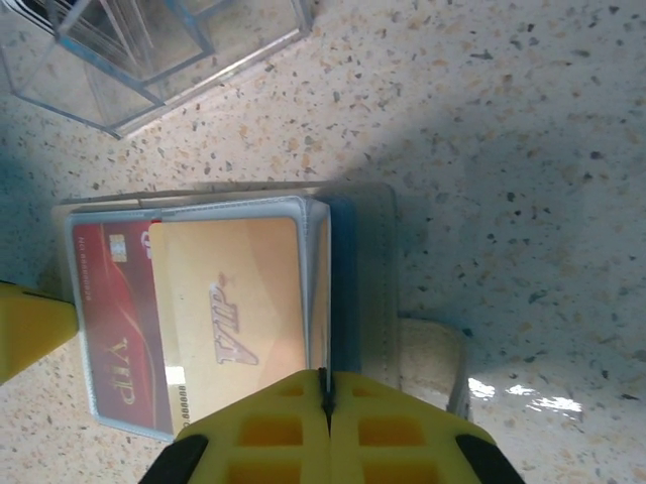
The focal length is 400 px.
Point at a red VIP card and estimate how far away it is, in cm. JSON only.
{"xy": [117, 305], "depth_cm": 15.9}
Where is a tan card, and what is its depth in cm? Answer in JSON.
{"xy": [227, 279], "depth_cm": 13.2}
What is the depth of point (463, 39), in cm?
10.4
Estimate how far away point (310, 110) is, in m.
0.12
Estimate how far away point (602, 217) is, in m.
0.10
